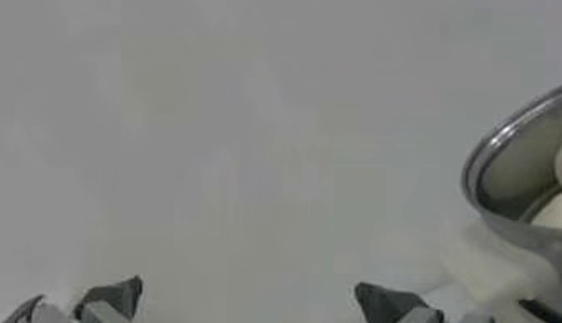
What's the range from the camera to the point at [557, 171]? 47.8 centimeters
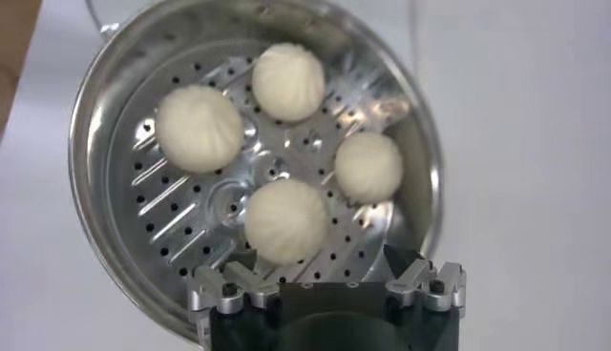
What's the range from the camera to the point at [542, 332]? 35.5 centimeters
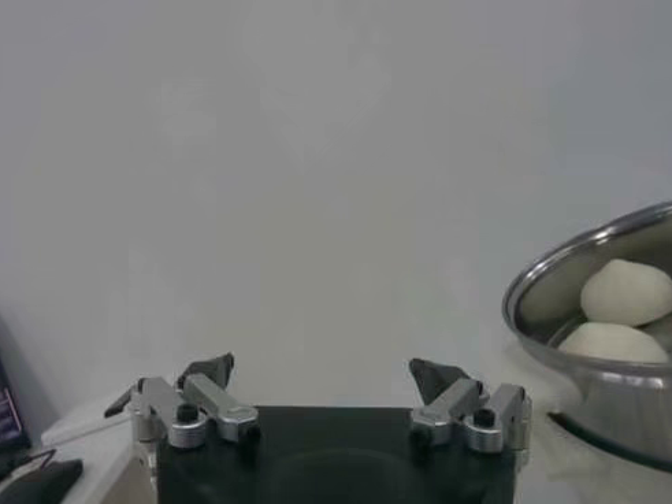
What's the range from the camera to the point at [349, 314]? 67.7 centimeters
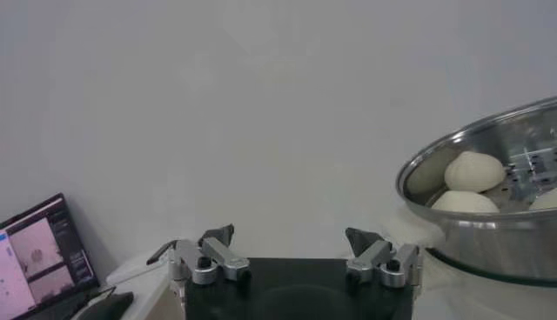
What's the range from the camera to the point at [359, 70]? 60.6 centimeters
